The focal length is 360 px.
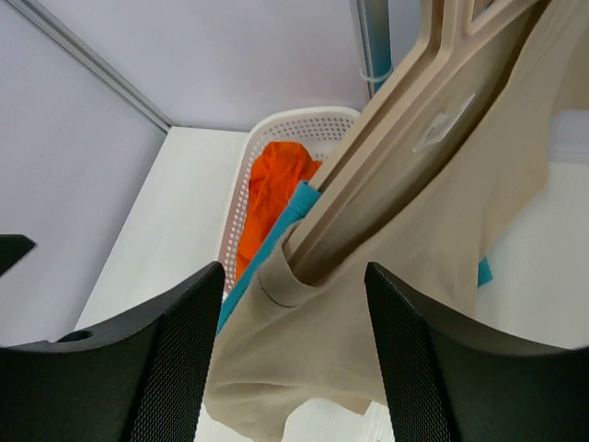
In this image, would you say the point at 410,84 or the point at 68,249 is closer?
the point at 410,84

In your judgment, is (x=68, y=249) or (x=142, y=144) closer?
(x=68, y=249)

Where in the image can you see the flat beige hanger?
[377,147]

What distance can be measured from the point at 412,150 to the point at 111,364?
0.182 metres

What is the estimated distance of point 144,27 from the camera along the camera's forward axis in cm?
58.2

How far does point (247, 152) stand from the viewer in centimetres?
66.3

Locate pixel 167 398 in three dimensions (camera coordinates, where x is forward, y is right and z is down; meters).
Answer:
(0.085, -0.031, 0.042)

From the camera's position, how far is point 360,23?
0.194 meters

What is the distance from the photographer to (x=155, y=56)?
651 millimetres

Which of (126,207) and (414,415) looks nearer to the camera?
(414,415)

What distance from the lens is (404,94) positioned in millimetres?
181

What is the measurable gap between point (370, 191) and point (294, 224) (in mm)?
45

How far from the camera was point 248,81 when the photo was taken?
2.074ft

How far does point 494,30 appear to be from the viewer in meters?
0.189

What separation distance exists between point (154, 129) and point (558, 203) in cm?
85.3

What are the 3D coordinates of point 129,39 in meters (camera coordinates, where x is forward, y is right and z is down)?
(0.624, -0.297, -0.323)

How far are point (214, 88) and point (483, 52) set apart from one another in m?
0.579

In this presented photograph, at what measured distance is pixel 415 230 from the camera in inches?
10.08
